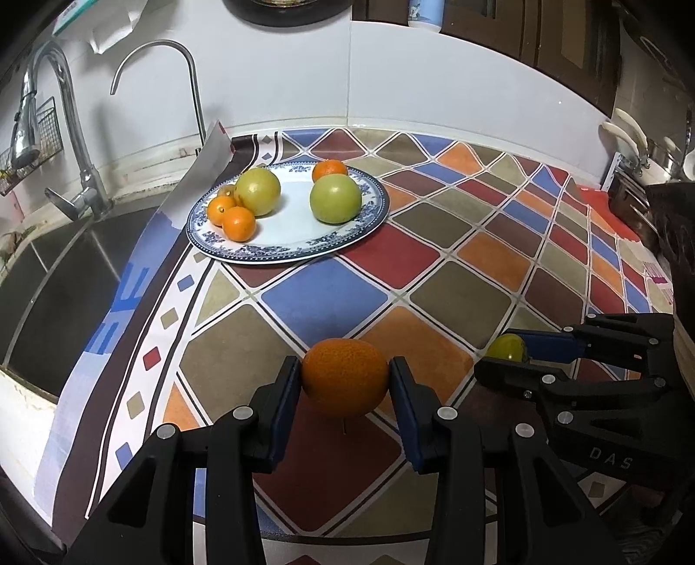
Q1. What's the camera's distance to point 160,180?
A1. Approx. 0.368 m

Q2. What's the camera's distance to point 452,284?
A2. Approx. 0.199 m

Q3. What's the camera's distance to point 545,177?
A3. Approx. 0.393 m

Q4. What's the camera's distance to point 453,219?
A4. Approx. 0.265 m

